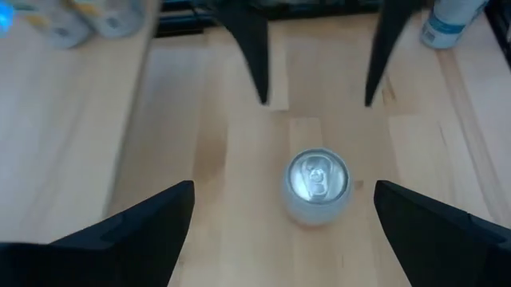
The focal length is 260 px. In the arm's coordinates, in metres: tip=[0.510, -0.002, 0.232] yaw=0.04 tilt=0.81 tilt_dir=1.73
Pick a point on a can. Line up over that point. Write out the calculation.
Can: pixel (317, 183)
Spot straight below the gripper: (290, 243)
Gap right in the picture ≈ 0.027 m
Gap up in the picture ≈ 0.039 m
Picture right, in the arm's axes = (cos(yaw), sin(yaw)) = (cos(0.04), sin(0.04)) = (0.999, 0.040)
Picture up, in the arm's axes = (-sin(yaw), cos(yaw)) = (-0.040, 0.999)
Move = gap right × picture right + gap up × picture up = 0.027 × (0.999, 0.040) + 0.039 × (-0.040, 0.999) = (0.025, 0.040) m
Target = tip + move = (0.510, -0.002) + (0.025, 0.040) = (0.535, 0.038) m
Distance to move = √(0.025² + 0.040²) = 0.047 m
Lined up already (within 0.02 m)? 0.047 ≥ 0.02, so no
